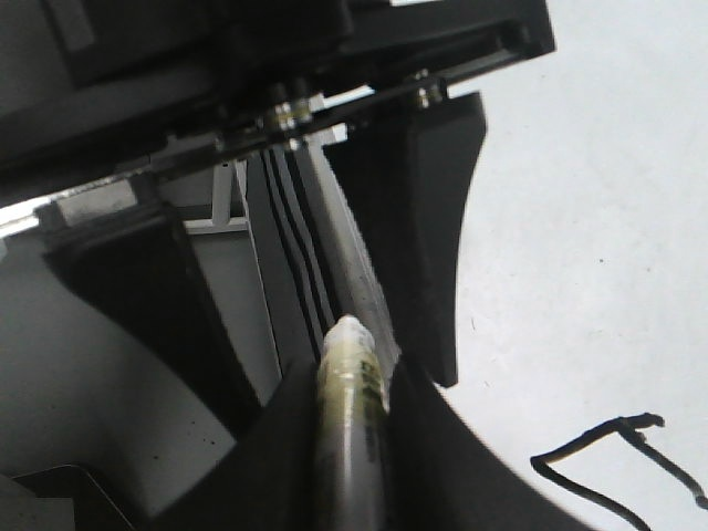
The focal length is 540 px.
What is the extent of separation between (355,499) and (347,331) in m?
0.06

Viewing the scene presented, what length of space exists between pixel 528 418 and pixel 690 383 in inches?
2.45

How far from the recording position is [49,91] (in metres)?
0.09

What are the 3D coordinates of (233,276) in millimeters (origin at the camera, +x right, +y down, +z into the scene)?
(-297, 52, 1292)

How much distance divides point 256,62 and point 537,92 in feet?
0.73

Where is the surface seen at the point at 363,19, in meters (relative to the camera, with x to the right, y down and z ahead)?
(0.001, -0.044, 0.101)

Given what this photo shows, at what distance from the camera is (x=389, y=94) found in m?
0.11

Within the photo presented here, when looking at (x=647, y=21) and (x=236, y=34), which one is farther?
(x=647, y=21)

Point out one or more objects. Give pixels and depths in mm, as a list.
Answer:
- pale marker (351, 387): 116 mm

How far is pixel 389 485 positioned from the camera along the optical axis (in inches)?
3.69

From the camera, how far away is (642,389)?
212 millimetres

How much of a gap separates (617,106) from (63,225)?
243 mm

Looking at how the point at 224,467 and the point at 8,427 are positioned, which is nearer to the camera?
the point at 224,467

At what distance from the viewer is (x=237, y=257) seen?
1317 mm

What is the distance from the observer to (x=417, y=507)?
7.7 cm

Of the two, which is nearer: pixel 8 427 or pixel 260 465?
pixel 260 465

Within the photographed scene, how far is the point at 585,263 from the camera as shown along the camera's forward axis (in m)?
0.24

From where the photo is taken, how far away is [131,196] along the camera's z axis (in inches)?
3.56
